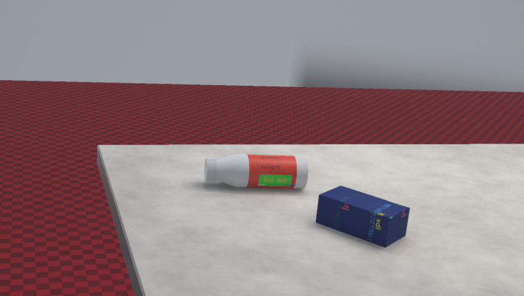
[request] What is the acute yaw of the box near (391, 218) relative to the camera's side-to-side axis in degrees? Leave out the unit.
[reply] 37
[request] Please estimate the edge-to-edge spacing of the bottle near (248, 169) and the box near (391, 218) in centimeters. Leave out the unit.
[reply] 6.9
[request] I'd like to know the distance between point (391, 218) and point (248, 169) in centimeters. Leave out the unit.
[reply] 21.1
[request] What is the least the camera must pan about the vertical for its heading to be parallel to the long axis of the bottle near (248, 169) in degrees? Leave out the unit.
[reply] 78
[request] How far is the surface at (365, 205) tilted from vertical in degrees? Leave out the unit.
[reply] 90
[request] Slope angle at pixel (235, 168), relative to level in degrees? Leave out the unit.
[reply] 65
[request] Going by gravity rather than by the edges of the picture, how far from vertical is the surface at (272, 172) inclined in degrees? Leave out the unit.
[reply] 14
